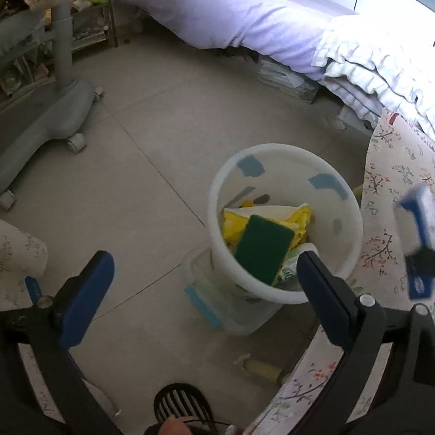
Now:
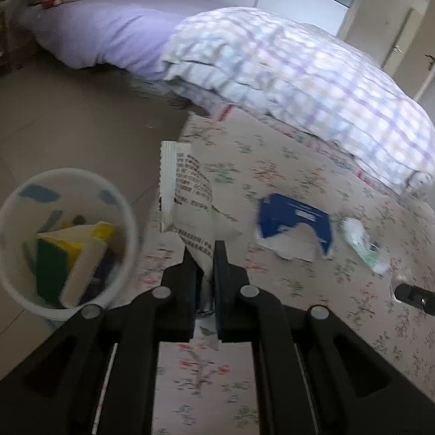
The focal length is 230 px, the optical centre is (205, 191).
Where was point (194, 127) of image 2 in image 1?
[381, 129]
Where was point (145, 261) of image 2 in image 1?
[374, 243]
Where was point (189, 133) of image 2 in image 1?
[378, 134]
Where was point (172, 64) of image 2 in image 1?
[334, 61]
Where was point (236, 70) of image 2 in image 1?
[394, 81]
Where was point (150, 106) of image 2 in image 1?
[280, 96]
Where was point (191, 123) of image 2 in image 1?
[379, 125]
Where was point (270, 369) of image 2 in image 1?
on the gripper
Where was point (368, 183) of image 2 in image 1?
out of view
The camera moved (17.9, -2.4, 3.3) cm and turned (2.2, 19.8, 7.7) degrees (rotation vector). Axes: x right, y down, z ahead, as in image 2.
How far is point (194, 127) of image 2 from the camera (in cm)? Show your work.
In image 1: (381, 129)
Lens distortion: too large to triangulate
Depth by eye ≈ 33.8 cm
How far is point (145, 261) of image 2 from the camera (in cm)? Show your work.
In image 1: (374, 243)
Lens distortion: too large to triangulate
Depth by eye ≈ 21.9 cm
